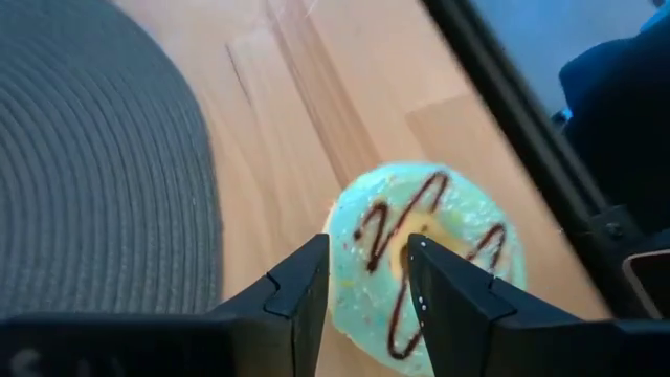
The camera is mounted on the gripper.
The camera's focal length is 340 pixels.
distance from the point at (271,176) to the point at (574,204) (millimetres): 143
the point at (481,79) depth (millimetres): 186
depth of the point at (190,109) (millimetres): 163
measured depth of the point at (574,204) (millimetres): 159
how much farther the point at (148,45) is than the point at (406,323) (millimetres): 52
